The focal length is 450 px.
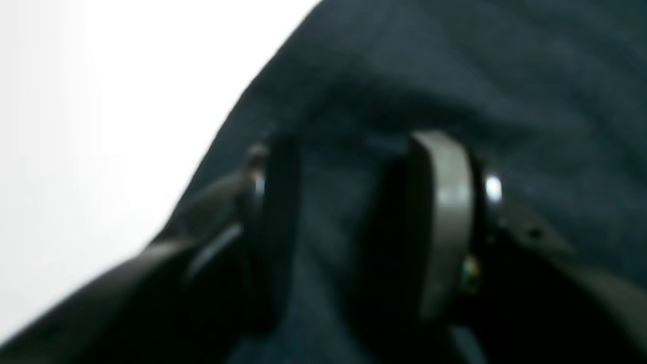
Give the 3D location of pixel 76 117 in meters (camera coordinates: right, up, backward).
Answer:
(-0.067, 0.018, -0.128)

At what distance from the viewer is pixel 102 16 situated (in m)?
0.138

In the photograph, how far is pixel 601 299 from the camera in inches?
2.49

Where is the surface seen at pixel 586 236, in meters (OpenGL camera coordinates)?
(0.077, -0.016, -0.125)

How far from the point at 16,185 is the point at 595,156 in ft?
0.529

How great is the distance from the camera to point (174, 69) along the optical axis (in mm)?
134

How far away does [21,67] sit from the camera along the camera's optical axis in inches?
5.19

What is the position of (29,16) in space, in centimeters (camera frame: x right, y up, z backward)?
(-8.4, 4.8, -13.7)

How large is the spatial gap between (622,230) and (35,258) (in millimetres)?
159

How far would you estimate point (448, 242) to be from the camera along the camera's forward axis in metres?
0.090

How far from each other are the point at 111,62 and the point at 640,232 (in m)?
0.161

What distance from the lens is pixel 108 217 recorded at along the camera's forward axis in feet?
0.392

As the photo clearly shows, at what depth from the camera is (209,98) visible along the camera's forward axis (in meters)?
0.132

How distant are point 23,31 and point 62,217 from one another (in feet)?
0.190

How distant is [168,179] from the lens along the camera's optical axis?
0.405 ft

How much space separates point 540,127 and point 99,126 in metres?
0.126

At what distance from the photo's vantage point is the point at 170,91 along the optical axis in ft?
0.433
